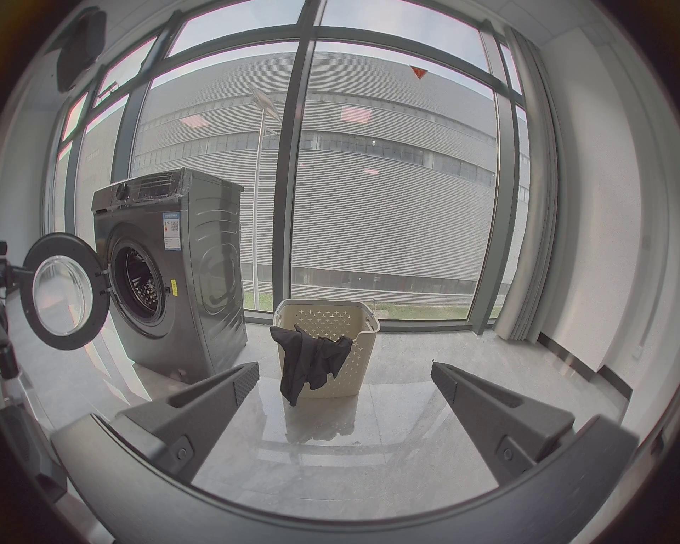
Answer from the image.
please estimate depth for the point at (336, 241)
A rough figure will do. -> 113 centimetres.
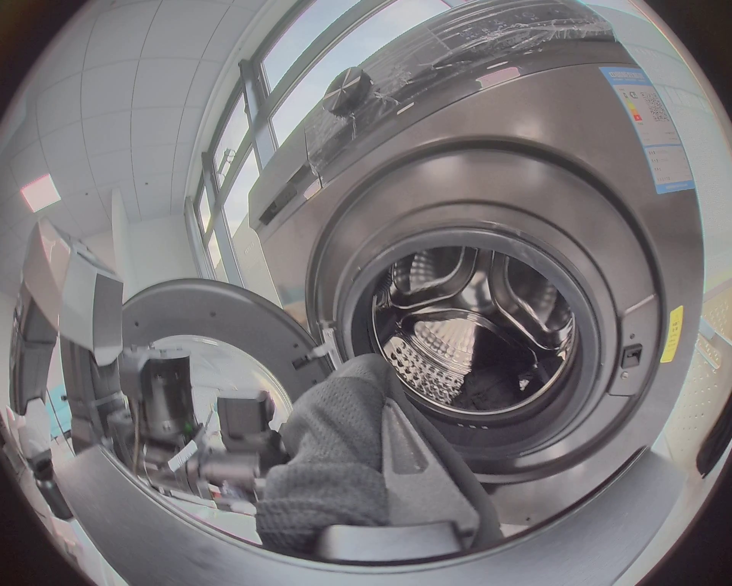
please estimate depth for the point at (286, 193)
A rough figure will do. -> 26 centimetres.
